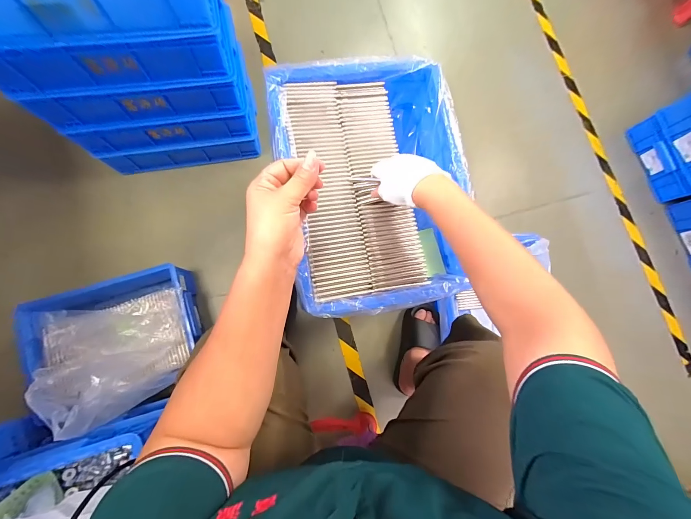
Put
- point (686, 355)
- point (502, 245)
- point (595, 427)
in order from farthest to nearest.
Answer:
point (686, 355)
point (502, 245)
point (595, 427)

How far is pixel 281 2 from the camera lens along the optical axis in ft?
3.25

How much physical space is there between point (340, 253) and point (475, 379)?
0.866 ft

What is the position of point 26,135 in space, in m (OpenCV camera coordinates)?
(-0.946, -0.367, 0.871)

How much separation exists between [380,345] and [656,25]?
1.51m

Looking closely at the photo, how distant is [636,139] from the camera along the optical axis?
1000 mm

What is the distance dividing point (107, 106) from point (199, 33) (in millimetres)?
276

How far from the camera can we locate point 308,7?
1.01 m

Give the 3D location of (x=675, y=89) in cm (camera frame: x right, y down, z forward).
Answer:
(115.2, -59.4, 102.5)

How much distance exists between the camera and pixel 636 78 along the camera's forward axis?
111.6cm

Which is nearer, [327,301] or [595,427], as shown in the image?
[595,427]

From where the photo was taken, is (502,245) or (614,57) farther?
(614,57)

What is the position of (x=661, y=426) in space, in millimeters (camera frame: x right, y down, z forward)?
(1450, 769, 1350)

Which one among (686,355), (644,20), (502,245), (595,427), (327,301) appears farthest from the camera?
(644,20)

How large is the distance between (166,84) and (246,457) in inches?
26.29

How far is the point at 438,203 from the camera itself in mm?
359

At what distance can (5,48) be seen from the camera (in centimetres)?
45.3

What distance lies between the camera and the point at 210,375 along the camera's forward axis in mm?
289

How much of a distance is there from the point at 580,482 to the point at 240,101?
0.80 m

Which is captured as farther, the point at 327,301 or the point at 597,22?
the point at 597,22

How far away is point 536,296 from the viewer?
0.994 ft

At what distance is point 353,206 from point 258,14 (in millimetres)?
897

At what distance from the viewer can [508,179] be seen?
105.7 centimetres
